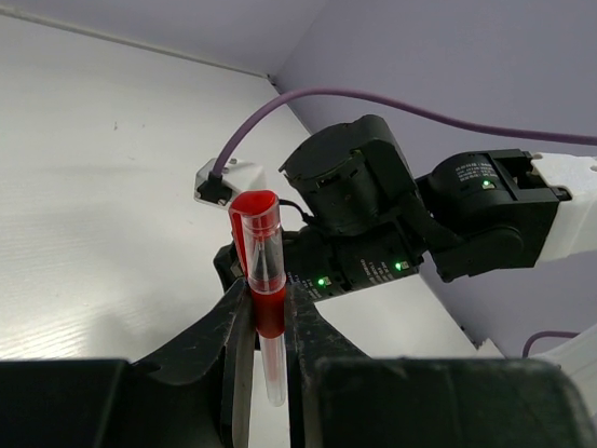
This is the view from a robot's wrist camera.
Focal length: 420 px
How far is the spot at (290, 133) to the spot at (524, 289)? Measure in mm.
about 515 mm
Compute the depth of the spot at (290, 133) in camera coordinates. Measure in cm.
about 83.6 cm
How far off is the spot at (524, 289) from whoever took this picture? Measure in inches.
about 29.5 in
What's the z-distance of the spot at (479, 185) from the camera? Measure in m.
about 0.274 m
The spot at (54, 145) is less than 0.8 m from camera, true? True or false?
true
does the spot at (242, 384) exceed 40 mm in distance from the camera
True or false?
true
